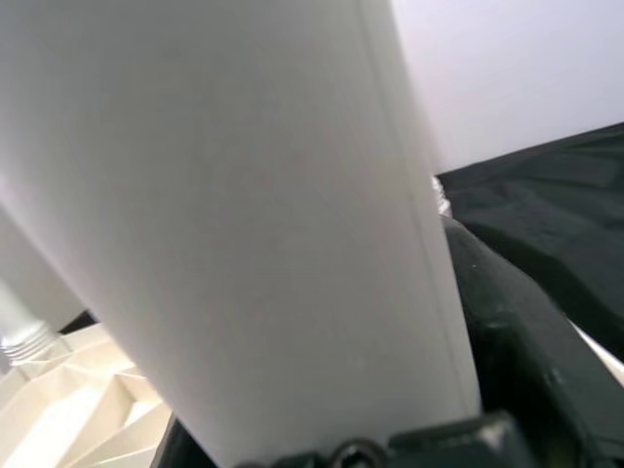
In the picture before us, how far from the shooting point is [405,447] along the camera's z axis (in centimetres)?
5.9

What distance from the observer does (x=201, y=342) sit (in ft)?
0.194

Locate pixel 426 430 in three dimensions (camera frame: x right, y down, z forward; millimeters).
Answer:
(18, 31, 61)

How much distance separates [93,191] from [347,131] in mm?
34

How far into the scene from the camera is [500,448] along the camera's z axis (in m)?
0.055

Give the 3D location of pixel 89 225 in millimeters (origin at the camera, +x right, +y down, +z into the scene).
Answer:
(-30, 0, 52)

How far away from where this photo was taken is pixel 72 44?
45 mm

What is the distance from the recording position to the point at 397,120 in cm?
5.5

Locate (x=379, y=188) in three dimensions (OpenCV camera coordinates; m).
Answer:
(0.009, -0.006, 0.055)

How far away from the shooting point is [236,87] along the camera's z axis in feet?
0.157

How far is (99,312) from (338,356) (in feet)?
0.123

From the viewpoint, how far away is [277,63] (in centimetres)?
4.8

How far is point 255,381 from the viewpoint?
62mm

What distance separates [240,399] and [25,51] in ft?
0.181

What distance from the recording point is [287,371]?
6.1cm

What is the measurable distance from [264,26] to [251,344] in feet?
0.142

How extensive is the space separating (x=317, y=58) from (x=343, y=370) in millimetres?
45
